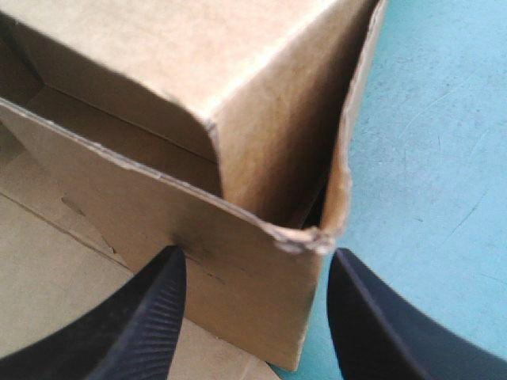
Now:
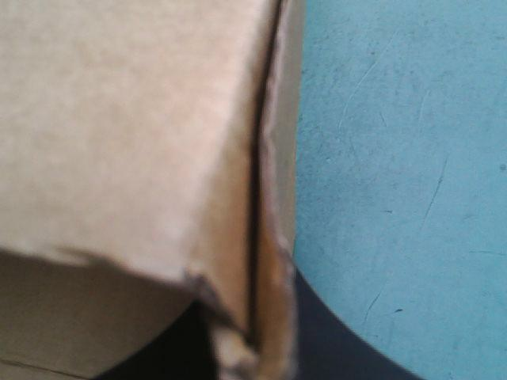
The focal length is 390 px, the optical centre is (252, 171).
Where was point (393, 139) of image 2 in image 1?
[443, 162]
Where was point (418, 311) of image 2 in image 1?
[420, 307]
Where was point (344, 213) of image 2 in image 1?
[380, 210]
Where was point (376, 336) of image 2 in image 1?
hidden
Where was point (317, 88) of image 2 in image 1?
[388, 100]
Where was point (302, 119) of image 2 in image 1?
[367, 122]
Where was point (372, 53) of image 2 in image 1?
[447, 84]
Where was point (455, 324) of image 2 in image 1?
[448, 327]
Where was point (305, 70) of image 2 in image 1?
[382, 83]
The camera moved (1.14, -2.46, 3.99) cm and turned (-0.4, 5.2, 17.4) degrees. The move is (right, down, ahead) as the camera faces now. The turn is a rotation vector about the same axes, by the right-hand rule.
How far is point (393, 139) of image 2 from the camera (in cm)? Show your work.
Match in image 1: (443, 162)
Lens distortion: small
Without the rotation = (443, 162) rotated by (0.4, -5.2, -17.4) degrees = (390, 110)
Shift in y = 110 - 139 = -29 px
Pixels from centre = 110 - 171 = -61 px
Depth = (focal length * move down - pixels from centre * move ahead) / shift = (390 * (-2.46) - (-61) * 3.99) / (-29) = (-959.4 - (-243.39)) / (-29) = -716.01 / (-29) = 24.7 cm
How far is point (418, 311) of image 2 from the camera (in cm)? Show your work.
Match in image 1: (420, 307)
Lens distortion: small
Without the rotation = (420, 307) rotated by (0.4, -5.2, -17.4) degrees = (410, 250)
Shift in y = 250 - 311 = -61 px
Pixels from centre = 250 - 171 = 79 px
Depth = (focal length * move down - pixels from centre * move ahead) / shift = (390 * (-2.46) - 79 * 3.99) / (-61) = (-959.4 - 315.21) / (-61) = -1274.61 / (-61) = 20.9 cm
